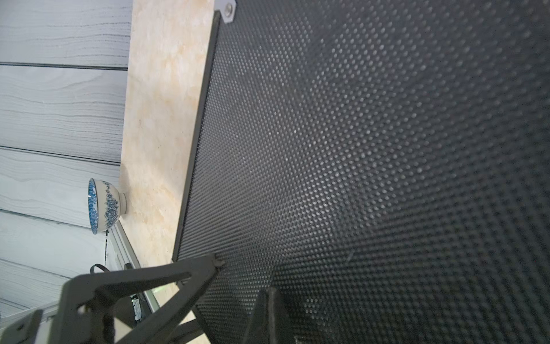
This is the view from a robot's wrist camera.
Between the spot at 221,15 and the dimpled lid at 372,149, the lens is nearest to the dimpled lid at 372,149.
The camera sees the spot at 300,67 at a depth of 0.085 m.
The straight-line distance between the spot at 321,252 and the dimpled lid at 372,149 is 0.041 m.
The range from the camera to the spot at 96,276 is 0.102 m.
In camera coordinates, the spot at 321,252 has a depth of 0.077 m.
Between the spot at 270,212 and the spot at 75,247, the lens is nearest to the spot at 270,212.
